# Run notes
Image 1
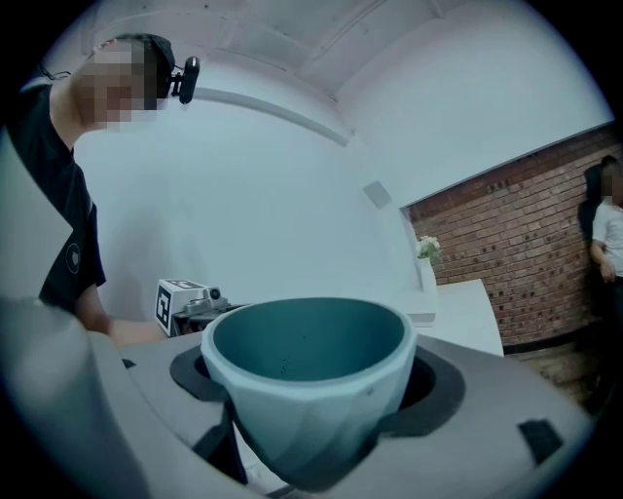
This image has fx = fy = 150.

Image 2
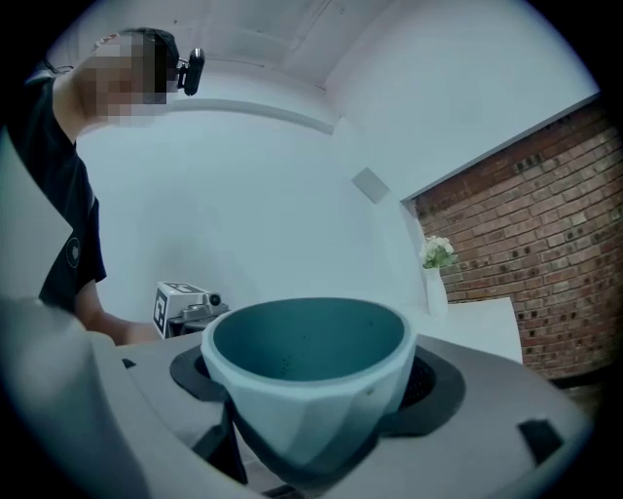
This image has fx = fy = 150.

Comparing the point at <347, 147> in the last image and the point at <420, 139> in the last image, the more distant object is the point at <347, 147> in the last image.
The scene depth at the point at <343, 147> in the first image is 1082 millimetres.
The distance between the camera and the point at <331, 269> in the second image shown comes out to 633 millimetres.
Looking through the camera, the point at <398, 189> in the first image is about 1002 millimetres away.
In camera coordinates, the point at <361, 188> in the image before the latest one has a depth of 1041 millimetres.
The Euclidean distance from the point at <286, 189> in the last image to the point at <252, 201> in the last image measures 169 millimetres.
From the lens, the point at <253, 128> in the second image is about 644 millimetres away.
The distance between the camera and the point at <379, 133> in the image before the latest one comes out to 1019 millimetres.
